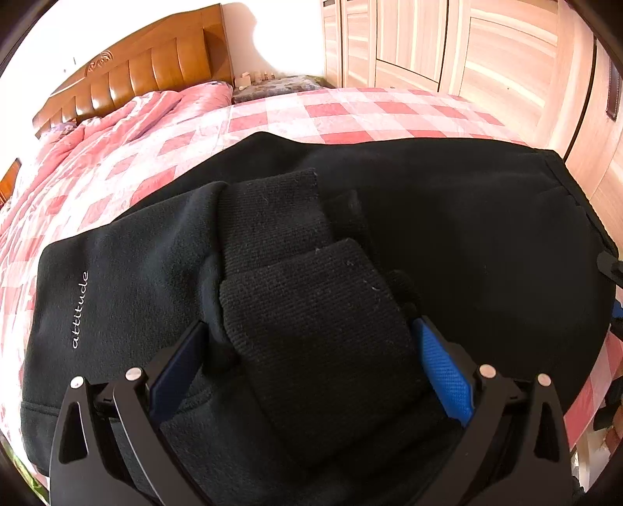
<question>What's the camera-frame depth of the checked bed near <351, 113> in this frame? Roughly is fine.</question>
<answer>Roughly 12 in.</answer>
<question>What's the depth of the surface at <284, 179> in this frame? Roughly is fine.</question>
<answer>Roughly 5 in.</answer>
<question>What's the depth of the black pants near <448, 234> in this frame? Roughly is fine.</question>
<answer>Roughly 6 in.</answer>
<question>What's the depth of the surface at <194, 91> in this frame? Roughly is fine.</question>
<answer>Roughly 37 in.</answer>
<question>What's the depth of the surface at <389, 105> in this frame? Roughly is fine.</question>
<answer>Roughly 12 in.</answer>
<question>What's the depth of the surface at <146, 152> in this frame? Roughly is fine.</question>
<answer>Roughly 11 in.</answer>
